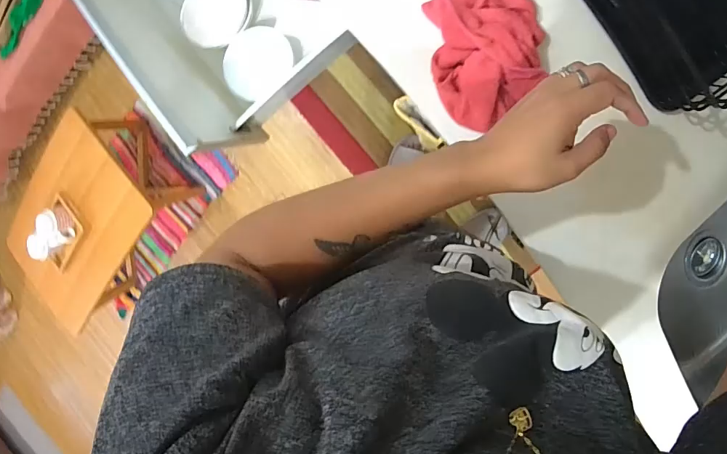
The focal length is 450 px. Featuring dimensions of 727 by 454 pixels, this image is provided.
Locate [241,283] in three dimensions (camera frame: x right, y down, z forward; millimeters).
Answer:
(-75, 33, 265)

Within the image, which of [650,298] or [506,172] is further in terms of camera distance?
[650,298]

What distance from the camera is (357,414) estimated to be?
18.2 centimetres

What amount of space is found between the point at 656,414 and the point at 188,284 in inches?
25.48

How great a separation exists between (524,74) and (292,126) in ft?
3.558

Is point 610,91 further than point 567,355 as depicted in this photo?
Yes

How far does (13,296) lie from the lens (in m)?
1.824

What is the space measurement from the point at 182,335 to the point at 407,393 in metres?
0.121

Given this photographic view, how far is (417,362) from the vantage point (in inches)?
8.41

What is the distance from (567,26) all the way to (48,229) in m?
1.302

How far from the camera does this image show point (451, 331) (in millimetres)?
237

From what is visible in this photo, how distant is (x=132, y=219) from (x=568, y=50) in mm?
1091

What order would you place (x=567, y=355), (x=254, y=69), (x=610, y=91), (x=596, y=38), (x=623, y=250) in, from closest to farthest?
1. (x=567, y=355)
2. (x=610, y=91)
3. (x=596, y=38)
4. (x=623, y=250)
5. (x=254, y=69)

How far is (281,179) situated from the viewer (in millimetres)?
1441

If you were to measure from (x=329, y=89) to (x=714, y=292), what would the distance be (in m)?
1.210

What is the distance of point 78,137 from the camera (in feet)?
3.631

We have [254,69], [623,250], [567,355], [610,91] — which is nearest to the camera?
[567,355]

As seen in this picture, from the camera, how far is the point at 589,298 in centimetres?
50.1

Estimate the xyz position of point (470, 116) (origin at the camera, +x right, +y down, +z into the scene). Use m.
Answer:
(0.116, -0.123, 0.472)

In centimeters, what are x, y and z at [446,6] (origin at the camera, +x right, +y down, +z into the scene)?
(8.5, -23.9, 43.5)

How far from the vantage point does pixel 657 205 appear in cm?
46.5

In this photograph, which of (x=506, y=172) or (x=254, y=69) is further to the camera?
(x=254, y=69)

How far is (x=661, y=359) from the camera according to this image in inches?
19.71
